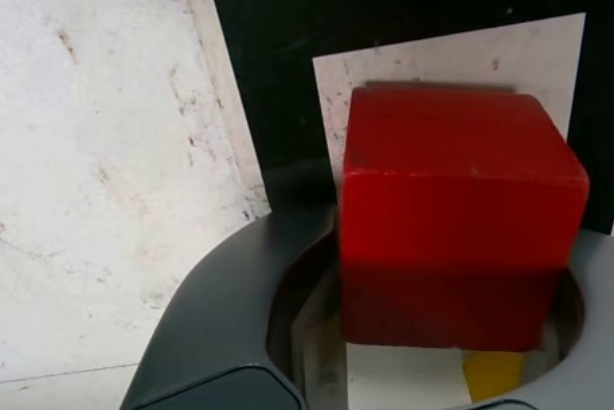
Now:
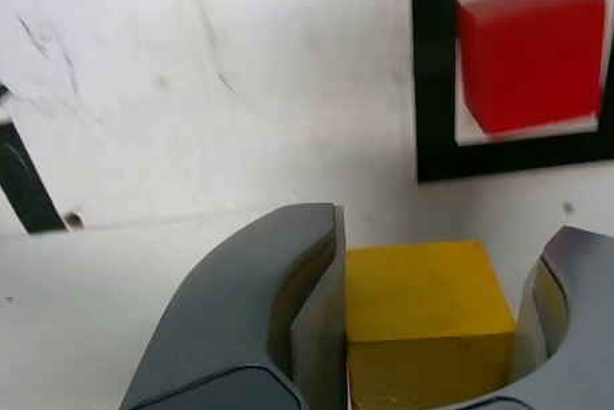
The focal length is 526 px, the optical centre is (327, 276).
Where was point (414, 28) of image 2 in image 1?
[261, 153]
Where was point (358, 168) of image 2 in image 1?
hidden
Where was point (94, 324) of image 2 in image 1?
out of view
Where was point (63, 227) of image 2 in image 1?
out of view
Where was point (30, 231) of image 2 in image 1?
out of view
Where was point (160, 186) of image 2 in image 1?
out of view
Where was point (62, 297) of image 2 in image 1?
out of view
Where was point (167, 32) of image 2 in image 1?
out of view
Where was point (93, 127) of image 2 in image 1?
out of view
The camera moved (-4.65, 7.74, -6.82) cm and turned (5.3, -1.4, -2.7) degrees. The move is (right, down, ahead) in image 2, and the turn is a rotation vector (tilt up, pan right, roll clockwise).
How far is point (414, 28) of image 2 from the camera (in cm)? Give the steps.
Match in image 1: (261, 153)
Lens distortion: small
With the camera's turn undone = (261, 153) rotated by (-5.3, 1.4, 2.7) degrees = (280, 201)
Shift in y = 201 - 28 = 173 px
Pixels from centre = 201 - 276 = -75 px
Depth = (focal length * move down - pixels from centre * move ahead) / shift = (526 * 7.74 - (-75) * (-6.82)) / 173 = (4071.24 - 511.5) / 173 = 3559.74 / 173 = 20.6 cm
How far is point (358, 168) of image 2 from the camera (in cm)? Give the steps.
Match in image 1: hidden, so can't triangulate
Depth by eye ≈ 23.9 cm
